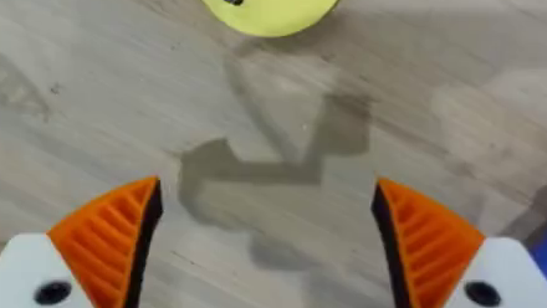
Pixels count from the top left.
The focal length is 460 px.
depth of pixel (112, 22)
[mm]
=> ~280 mm
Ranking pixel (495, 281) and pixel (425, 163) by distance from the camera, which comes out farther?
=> pixel (425, 163)
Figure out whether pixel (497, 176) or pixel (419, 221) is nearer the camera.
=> pixel (419, 221)
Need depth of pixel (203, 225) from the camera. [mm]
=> ~304 mm
